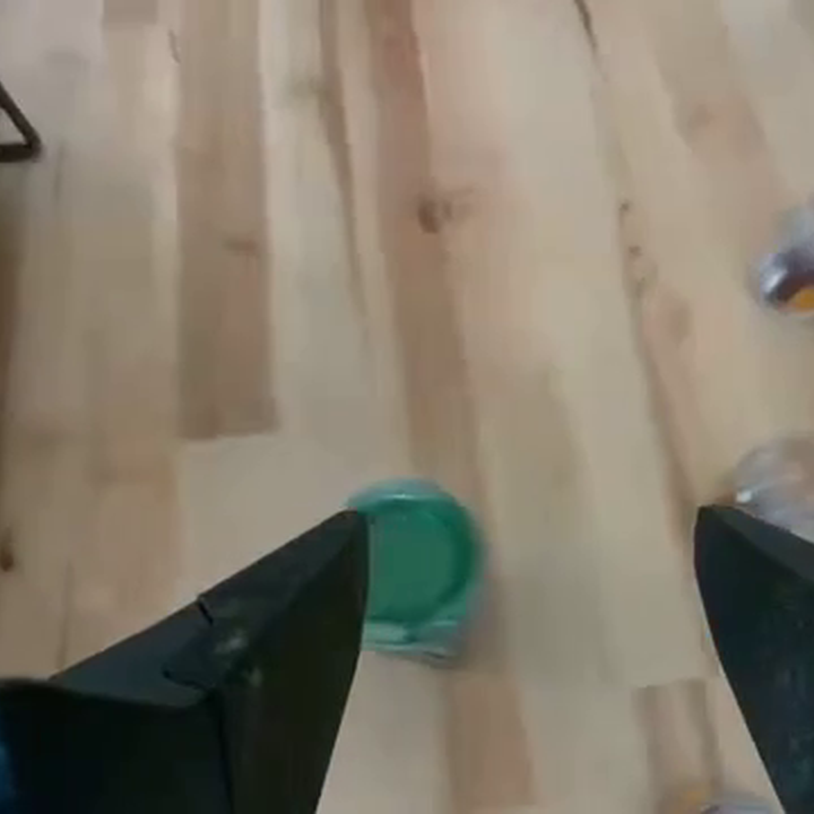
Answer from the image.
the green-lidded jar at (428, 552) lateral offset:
Left 0.02 m.
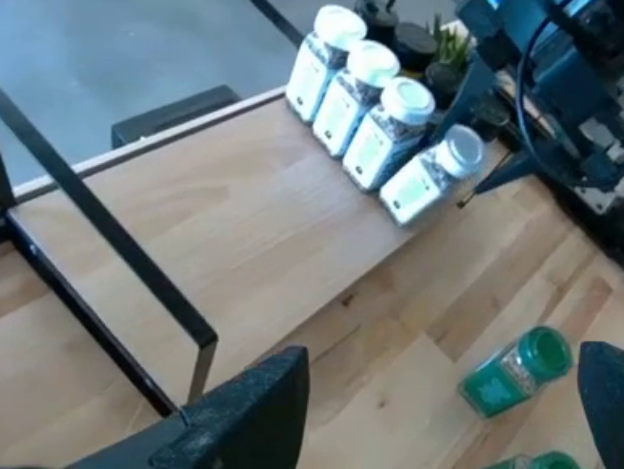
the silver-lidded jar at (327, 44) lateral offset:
Left 0.07 m.
